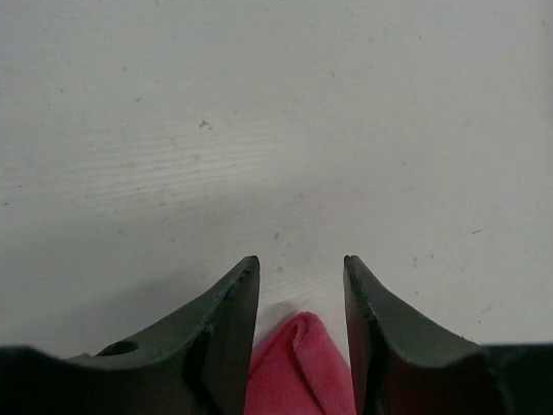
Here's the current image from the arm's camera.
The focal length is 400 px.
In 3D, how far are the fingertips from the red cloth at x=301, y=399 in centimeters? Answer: 10.9 cm
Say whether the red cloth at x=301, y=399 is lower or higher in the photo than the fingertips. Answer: lower
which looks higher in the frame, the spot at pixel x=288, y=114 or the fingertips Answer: the spot at pixel x=288, y=114
